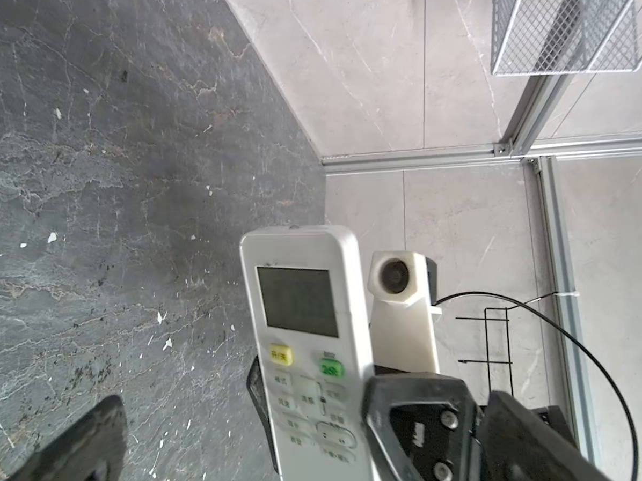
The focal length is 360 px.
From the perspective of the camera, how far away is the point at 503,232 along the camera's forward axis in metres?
0.788

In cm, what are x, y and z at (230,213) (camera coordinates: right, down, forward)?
(-10.4, -3.0, 40.5)

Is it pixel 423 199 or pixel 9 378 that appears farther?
pixel 423 199

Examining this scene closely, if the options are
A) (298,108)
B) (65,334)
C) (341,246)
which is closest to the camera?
(341,246)

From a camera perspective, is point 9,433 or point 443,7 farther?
point 443,7

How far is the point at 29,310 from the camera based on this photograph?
0.194m

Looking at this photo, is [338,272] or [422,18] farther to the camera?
[422,18]

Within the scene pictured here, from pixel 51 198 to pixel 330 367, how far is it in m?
0.184

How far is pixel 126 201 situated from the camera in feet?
0.848

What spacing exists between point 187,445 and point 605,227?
81.9 centimetres

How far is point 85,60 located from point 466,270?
0.755 meters

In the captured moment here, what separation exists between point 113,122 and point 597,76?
2.240 feet

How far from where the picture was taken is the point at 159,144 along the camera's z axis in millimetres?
290

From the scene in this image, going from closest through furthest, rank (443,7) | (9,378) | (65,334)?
(9,378), (65,334), (443,7)

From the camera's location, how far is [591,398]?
692mm

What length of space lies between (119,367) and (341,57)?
0.476 metres

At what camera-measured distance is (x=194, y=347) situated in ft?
1.125

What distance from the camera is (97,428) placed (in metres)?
0.079

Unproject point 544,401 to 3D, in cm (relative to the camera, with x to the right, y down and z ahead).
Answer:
(41.7, 27.9, 71.7)

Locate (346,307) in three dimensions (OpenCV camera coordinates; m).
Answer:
(0.010, 0.023, 0.141)

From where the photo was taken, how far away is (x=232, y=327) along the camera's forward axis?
16.31 inches

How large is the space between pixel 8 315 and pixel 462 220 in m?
0.793

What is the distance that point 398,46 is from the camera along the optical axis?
510mm
